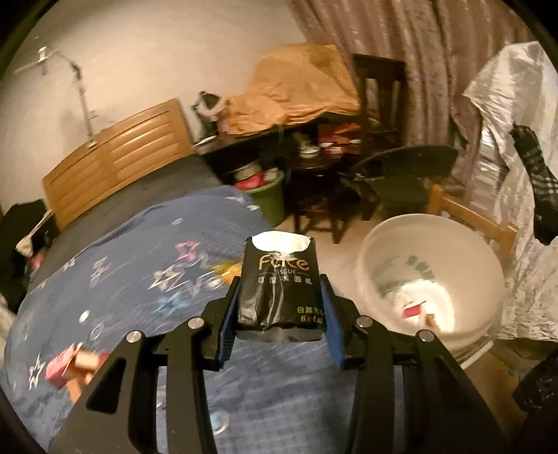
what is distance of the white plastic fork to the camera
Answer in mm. There isn't a white plastic fork in this view.
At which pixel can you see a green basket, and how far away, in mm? (272, 195), 1273 millimetres
